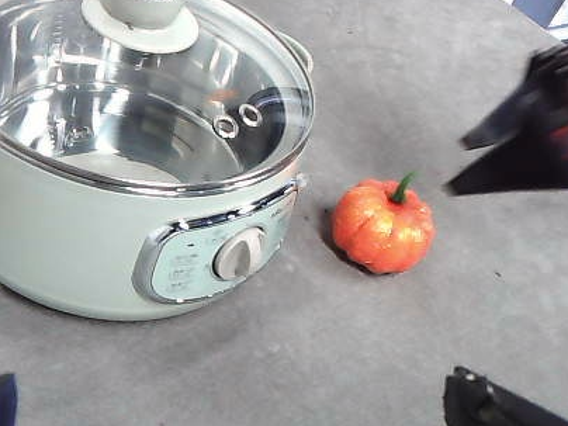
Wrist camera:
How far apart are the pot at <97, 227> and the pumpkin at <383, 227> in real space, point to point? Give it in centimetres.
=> 24.6
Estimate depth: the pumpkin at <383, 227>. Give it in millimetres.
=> 510
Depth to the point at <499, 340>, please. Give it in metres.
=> 0.531
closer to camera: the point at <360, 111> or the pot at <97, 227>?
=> pot at <97, 227>
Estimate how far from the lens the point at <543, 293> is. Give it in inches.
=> 23.3
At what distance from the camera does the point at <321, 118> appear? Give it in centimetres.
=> 68.5
